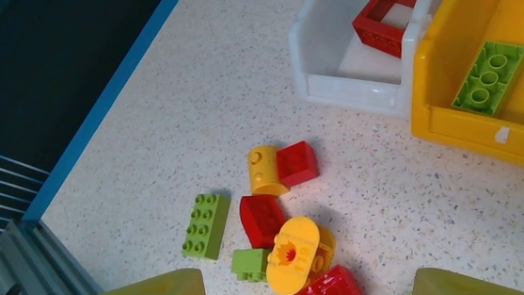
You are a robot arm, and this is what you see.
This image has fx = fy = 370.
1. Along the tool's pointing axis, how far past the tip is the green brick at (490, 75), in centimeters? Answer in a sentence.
The approach depth from the fingertips to the green brick at (490, 75) is about 21.4cm.
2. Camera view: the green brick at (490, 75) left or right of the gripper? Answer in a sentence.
In the photo, the green brick at (490, 75) is found to the right of the gripper.
